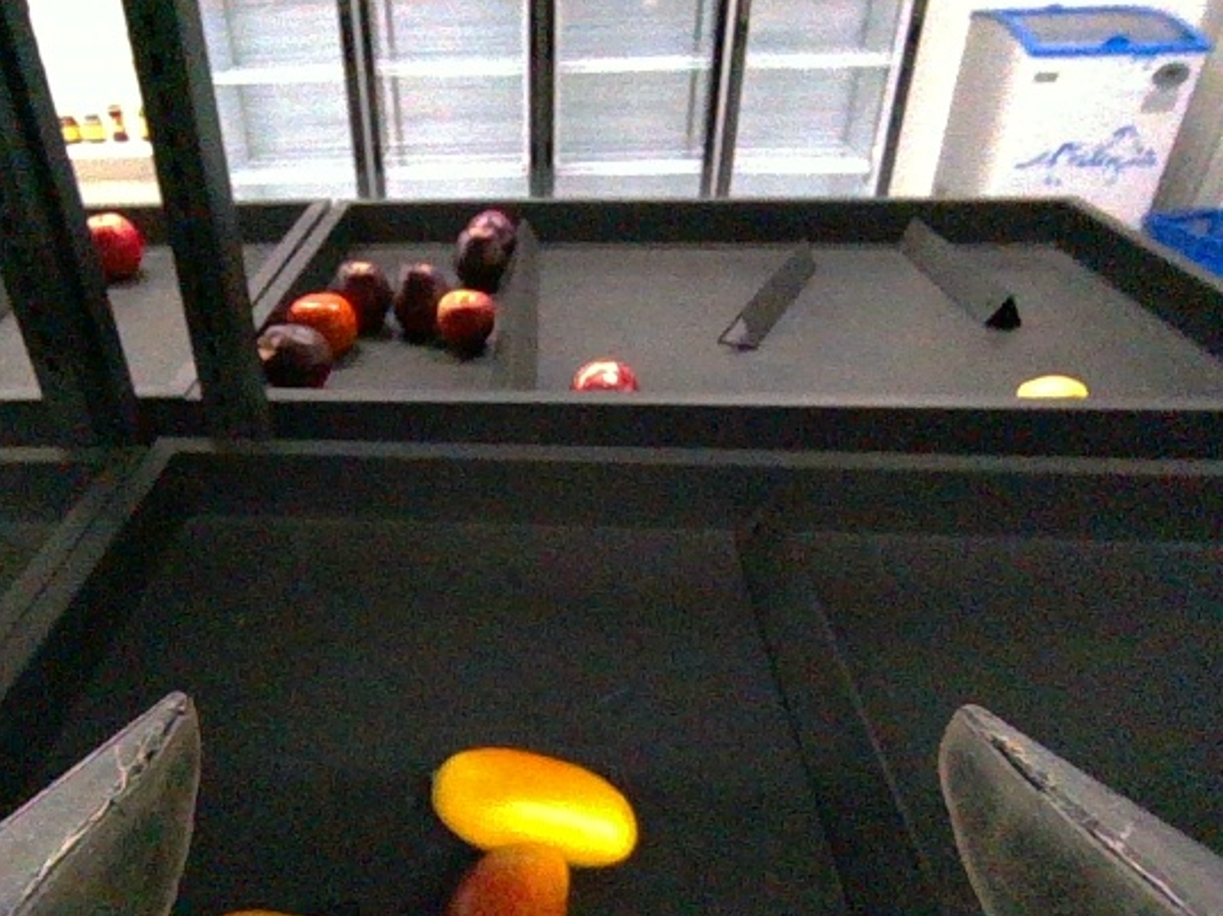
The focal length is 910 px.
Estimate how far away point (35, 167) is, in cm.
67.5
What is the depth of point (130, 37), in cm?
64.2
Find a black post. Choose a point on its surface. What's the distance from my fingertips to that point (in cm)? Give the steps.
Where the fingertips would meet: at (565, 734), depth ≈ 10.0 cm
Black post: at (162, 12), depth ≈ 62.8 cm
Ahead = object depth - fingertip depth = 62.8 - 10.0 = 52.8 cm
Right of the fingertips ≈ -24.0 cm
Down from the fingertips ≈ -38.5 cm
Straight-line distance = √(ahead² + right² + down²) = √(52.8² + (-24.0)² + (-38.5)²) = 69.6 cm
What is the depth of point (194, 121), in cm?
67.8
